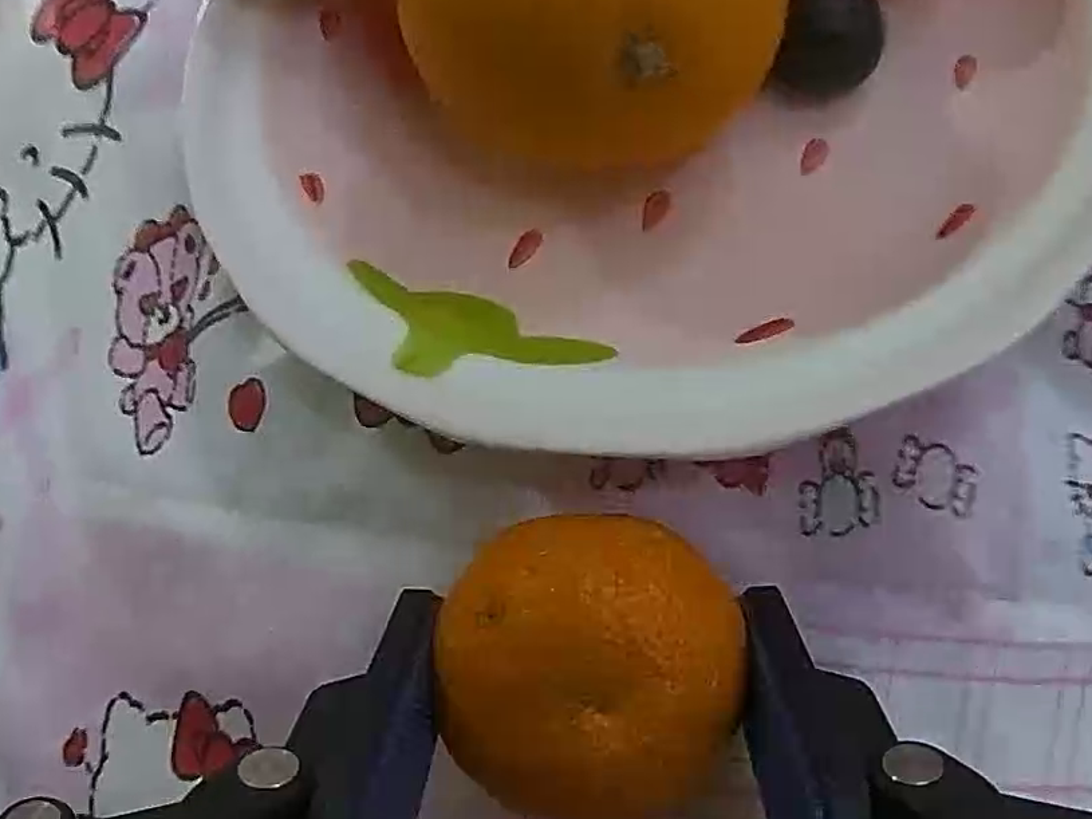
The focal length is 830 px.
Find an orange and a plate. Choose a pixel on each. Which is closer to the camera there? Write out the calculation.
Orange: pixel (590, 638), depth ≈ 9.6 cm
Plate: pixel (753, 294), depth ≈ 13.3 cm
Compare the depths: 9.6 < 13.3
Closer: orange
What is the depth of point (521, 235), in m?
0.151
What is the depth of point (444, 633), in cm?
10.3
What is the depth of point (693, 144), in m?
0.131
